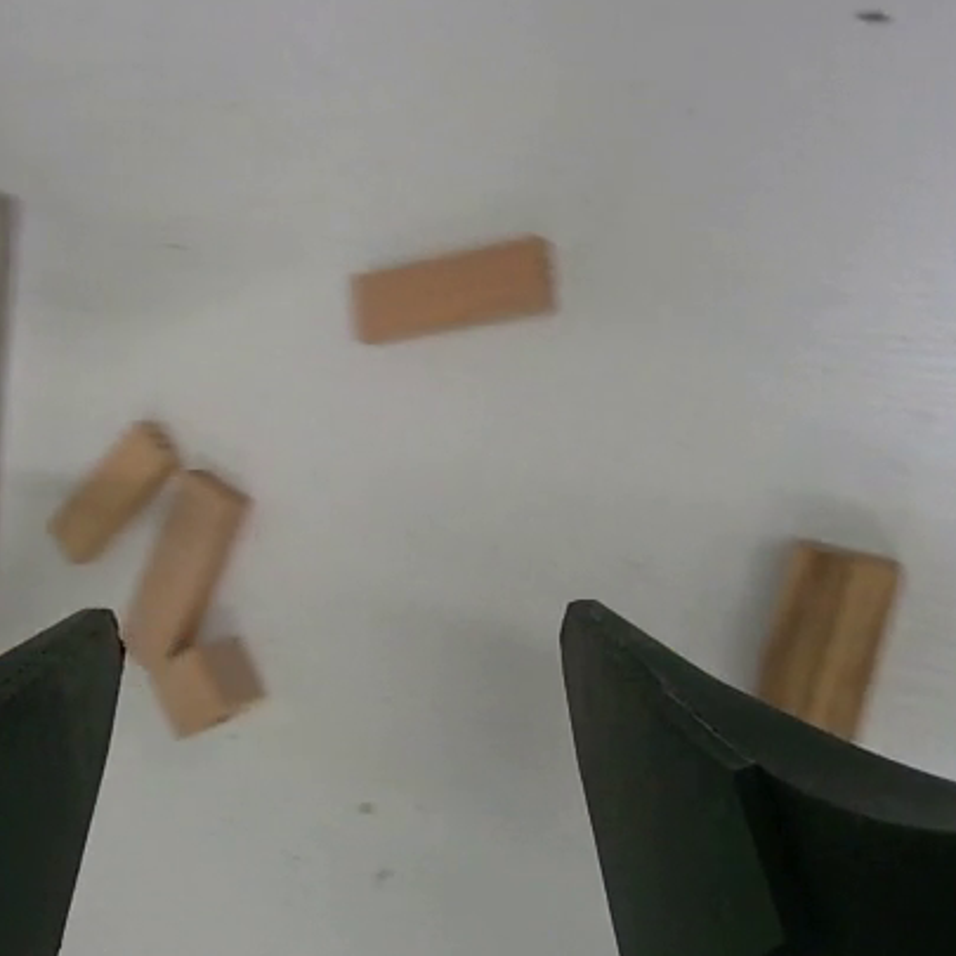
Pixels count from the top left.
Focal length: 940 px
Using the small block at (487, 284) as the origin, is the grained block at (836, 596) up or down along the image's vertical axis? Down
Answer right or left: which side of the grained block at (836, 596) is the gripper on in the image? Left
From the wrist camera's view, toward which side should the small block at (487, 284) be moved to get in line with the gripper? Left
Would the gripper's fingertips be short of the grained block at (836, 596) after a 0.03 m push forward? (yes/no) Yes
